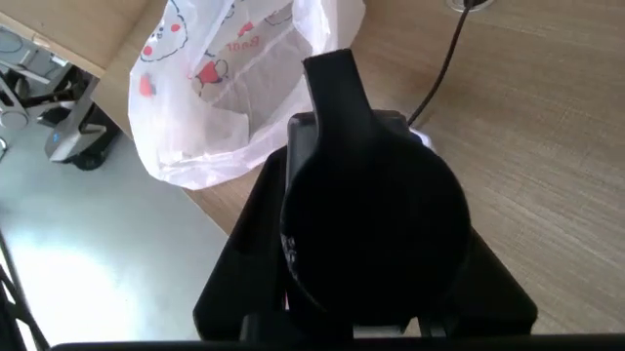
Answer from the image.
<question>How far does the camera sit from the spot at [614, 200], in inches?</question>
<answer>About 9.9 inches.</answer>
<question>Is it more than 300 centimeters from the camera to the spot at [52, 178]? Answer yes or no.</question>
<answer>No.</answer>
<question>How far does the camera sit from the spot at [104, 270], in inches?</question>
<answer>About 54.9 inches.</answer>
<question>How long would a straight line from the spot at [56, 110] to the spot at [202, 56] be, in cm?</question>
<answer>About 143.8 centimeters.</answer>
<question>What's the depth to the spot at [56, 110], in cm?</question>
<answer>About 143.1 centimeters.</answer>
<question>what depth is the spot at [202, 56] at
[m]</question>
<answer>About 0.415 meters.</answer>
